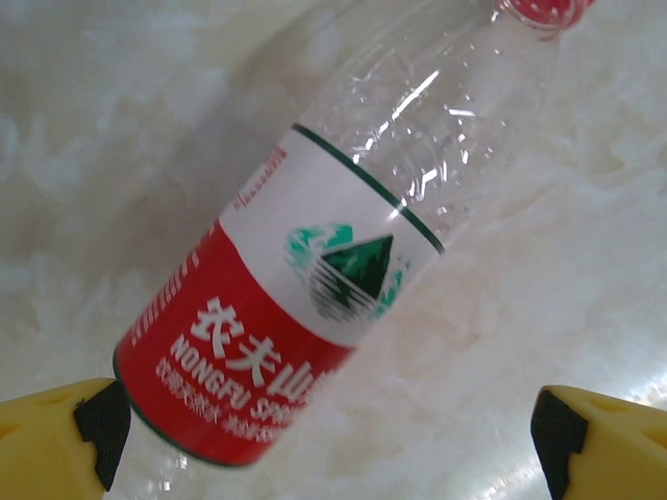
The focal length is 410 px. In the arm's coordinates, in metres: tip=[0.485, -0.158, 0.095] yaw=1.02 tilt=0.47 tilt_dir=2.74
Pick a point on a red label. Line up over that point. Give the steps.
Red label: pixel (219, 369)
Where the gripper would land: (336, 373)
Gap right in the image ~ -0.031 m
Gap up in the image ~ 0.003 m
Image right, in the arm's axes = (cos(yaw), sin(yaw)) = (cos(1.02), sin(1.02)) = (0.523, 0.852)
Image up, in the arm's axes = (-sin(yaw), cos(yaw)) = (-0.852, 0.523)
Move = gap right * image right + gap up * image up = -0.031 * (0.523, 0.852) + 0.003 * (-0.852, 0.523) = (-0.019, -0.025) m
New position = tip + move = (0.485, -0.158) + (-0.019, -0.025) = (0.466, -0.183) m
Distance to move = sqrt((-0.019)**2 + (-0.025)**2) = 0.031 m
Lined up before the move (within 0.02 m)? 0.031 >= 0.02, so no
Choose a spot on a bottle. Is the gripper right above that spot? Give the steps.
Bottle: pixel (357, 200)
Where the gripper would land: (336, 373)
Gap right in the image ~ 0.006 m
Gap up in the image ~ 0.048 m
Image right, in the arm's axes = (cos(yaw), sin(yaw)) = (cos(1.02), sin(1.02)) = (0.523, 0.852)
Image up, in the arm's axes = (-sin(yaw), cos(yaw)) = (-0.852, 0.523)
Move = gap right * image right + gap up * image up = 0.006 * (0.523, 0.852) + 0.048 * (-0.852, 0.523) = (-0.038, 0.030) m
New position = tip + move = (0.485, -0.158) + (-0.038, 0.030) = (0.447, -0.128) m
Distance to move = sqrt((-0.038)**2 + 0.030**2) = 0.048 m
Lined up (within 0.02 m)? 0.048 >= 0.02, so no
